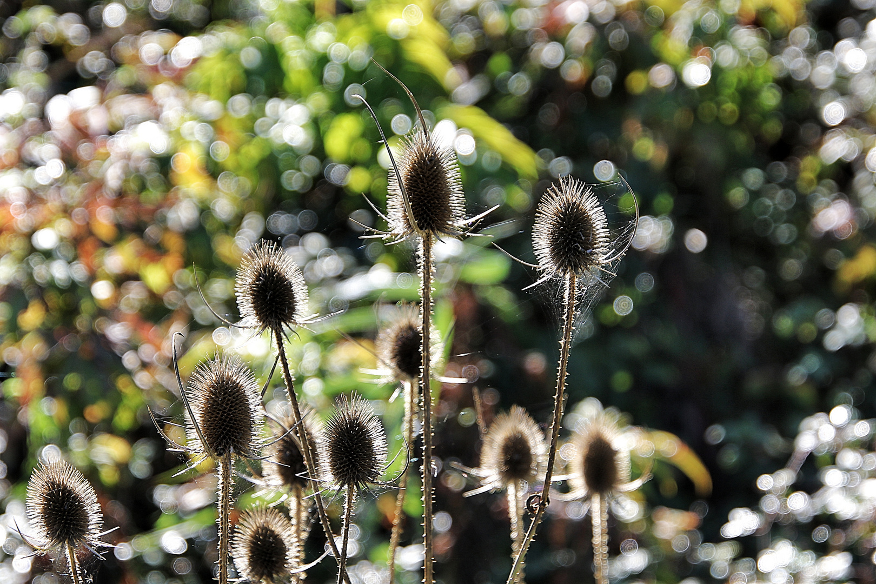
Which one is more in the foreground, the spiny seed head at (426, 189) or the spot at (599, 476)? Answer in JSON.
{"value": "spiny seed head at (426, 189)"}
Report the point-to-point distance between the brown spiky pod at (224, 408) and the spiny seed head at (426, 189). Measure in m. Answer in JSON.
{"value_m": 0.190}
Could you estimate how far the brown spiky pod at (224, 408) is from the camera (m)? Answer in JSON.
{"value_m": 0.708}
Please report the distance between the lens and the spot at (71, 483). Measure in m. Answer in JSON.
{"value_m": 0.730}
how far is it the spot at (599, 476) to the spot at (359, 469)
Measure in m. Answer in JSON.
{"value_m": 0.290}
